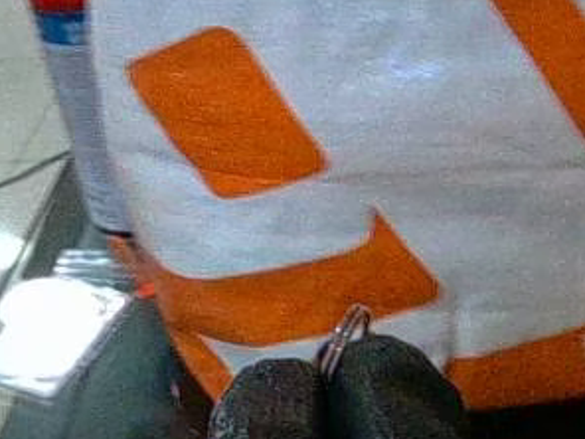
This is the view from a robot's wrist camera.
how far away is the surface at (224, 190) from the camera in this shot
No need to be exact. 26cm
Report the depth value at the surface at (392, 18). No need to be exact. 22cm
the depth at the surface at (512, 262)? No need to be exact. 26cm
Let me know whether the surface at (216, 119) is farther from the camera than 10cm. Yes
